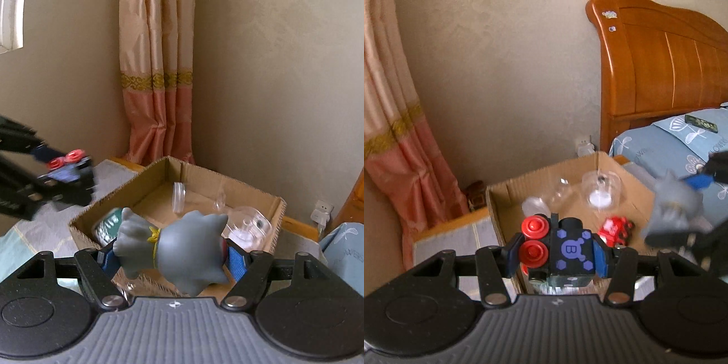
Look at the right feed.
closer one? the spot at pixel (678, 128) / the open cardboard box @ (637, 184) open cardboard box @ (637, 184)
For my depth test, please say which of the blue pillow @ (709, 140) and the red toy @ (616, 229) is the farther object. blue pillow
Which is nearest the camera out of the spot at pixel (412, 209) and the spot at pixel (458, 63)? spot at pixel (412, 209)
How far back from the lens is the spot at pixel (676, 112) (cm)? 85.0
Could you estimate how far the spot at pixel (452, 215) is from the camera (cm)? 72.5
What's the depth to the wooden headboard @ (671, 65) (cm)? 73.8
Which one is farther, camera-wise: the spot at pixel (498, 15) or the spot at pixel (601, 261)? spot at pixel (498, 15)
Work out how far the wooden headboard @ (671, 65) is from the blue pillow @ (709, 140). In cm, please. 41.3
